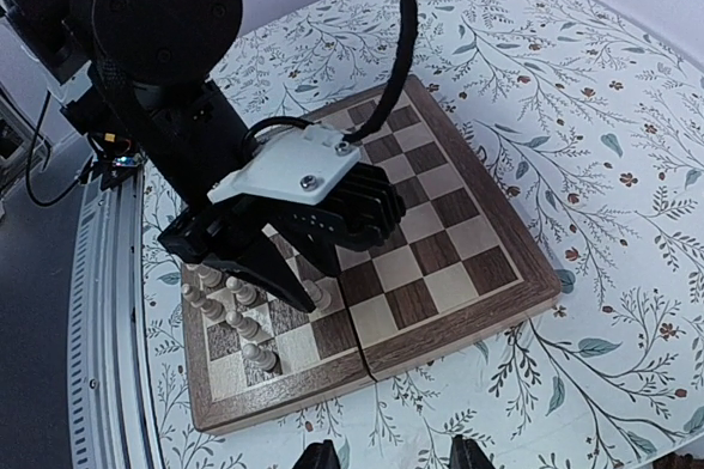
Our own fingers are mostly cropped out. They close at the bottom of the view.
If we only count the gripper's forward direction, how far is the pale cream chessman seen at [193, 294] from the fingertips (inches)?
about 7.1 inches
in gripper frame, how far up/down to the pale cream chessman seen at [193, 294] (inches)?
down 2.5 inches
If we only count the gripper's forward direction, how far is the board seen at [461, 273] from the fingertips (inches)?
about 7.3 inches
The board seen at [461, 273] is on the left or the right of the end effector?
right
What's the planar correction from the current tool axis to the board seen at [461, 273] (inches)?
right 2.1 inches, down 1.9 inches
